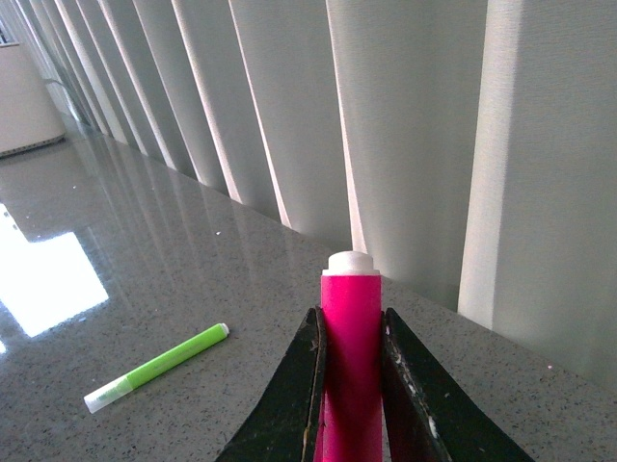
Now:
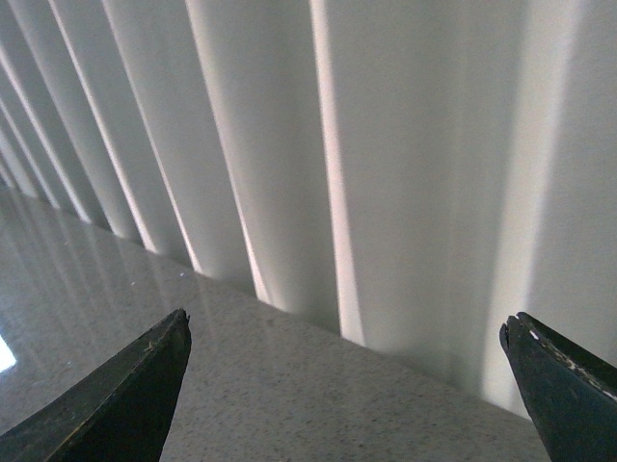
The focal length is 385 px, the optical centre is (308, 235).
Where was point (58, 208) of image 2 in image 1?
[146, 154]
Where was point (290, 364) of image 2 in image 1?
hidden
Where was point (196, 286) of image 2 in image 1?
[284, 241]
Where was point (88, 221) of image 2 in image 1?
[173, 168]
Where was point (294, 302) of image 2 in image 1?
[400, 268]
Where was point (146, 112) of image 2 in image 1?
[244, 36]
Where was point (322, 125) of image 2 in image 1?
[491, 30]
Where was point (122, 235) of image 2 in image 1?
[207, 183]
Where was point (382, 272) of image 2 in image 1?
[535, 239]
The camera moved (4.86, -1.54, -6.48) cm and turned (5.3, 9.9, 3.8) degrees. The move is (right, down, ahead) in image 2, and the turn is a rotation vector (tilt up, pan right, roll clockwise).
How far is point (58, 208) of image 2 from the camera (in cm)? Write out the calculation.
Same point in image 1: (146, 154)
Lens distortion: small
With the camera's turn undone = (146, 154) rotated by (-5.3, -9.9, -3.8) degrees = (59, 199)
Disparity in y = 199 − 208 = -9 px, too small to triangulate
Estimated depth ≈ 95.7 cm
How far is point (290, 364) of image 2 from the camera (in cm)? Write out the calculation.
Same point in image 1: hidden, so can't triangulate
Estimated depth ≈ 42.1 cm
